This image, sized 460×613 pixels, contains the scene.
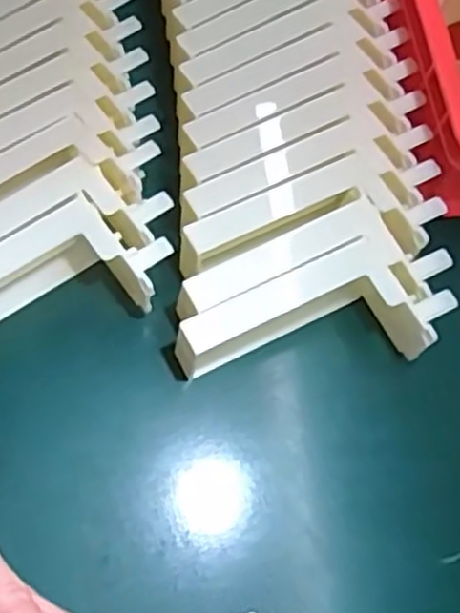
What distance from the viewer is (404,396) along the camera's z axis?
17.65 inches

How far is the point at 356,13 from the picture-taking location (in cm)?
48.7

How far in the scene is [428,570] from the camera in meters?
0.414

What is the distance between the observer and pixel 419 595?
41.0 centimetres

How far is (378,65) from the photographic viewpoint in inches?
18.59

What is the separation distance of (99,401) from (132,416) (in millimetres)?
21

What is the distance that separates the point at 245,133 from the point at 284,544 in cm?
23.6

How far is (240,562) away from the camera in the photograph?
1.316ft

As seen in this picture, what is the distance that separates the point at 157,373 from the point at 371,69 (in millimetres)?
234

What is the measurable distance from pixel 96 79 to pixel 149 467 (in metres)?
0.234

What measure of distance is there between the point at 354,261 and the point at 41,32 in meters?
0.240

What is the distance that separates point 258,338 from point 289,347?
0.021 m

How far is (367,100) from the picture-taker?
1.518 ft

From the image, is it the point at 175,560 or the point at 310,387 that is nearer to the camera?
the point at 175,560

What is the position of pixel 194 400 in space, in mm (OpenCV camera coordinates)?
(-22, 54, 432)

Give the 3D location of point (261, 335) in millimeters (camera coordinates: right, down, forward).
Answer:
(18, 16, 445)

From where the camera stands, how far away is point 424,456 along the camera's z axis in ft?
1.437

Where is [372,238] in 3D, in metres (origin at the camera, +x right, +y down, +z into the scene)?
(0.080, -0.039, 0.429)

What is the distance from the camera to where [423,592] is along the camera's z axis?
41.0cm

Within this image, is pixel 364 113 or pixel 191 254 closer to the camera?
pixel 191 254

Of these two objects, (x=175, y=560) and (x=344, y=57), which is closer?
(x=175, y=560)
